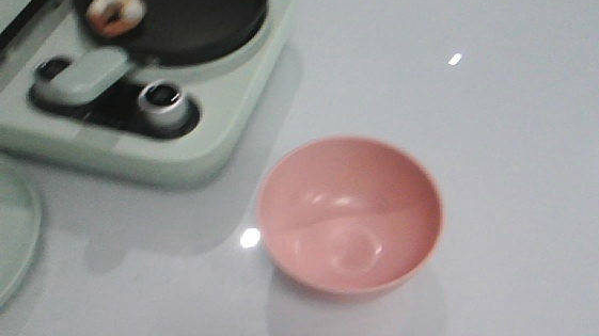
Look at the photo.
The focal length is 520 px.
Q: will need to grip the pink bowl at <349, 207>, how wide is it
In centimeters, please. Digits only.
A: 13.2
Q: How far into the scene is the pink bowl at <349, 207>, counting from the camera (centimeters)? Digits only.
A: 42.6
